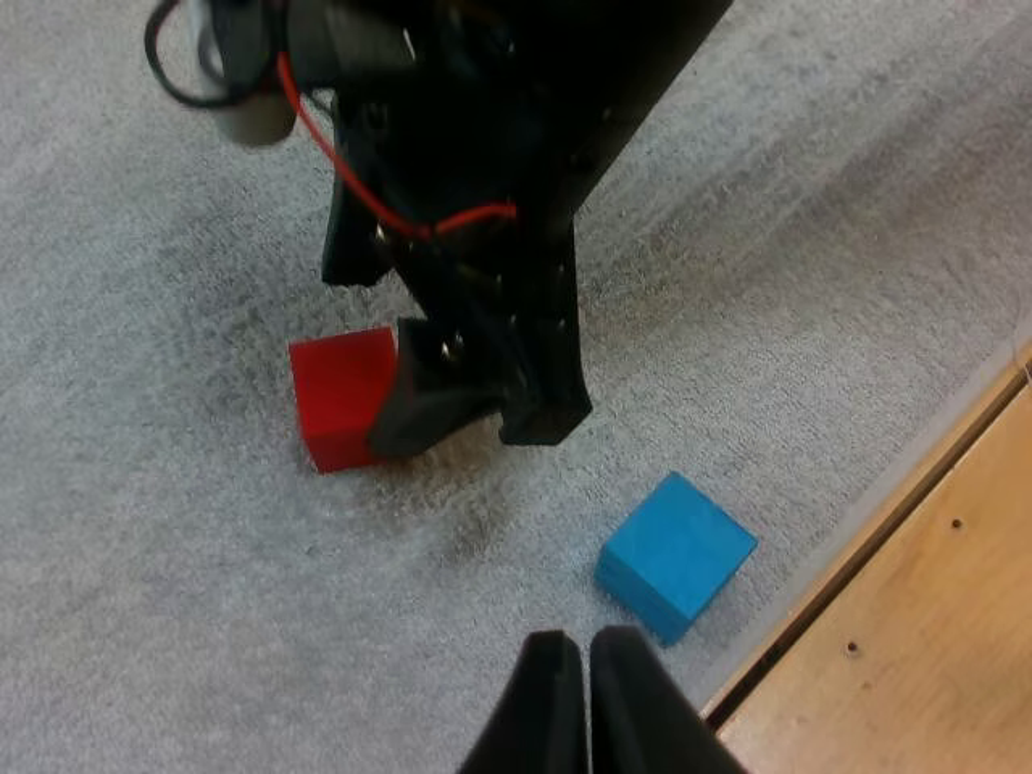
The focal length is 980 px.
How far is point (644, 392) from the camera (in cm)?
41.2
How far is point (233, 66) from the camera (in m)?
0.226
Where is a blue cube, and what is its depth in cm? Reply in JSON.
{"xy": [679, 553], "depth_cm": 33.7}
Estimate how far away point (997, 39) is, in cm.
50.6
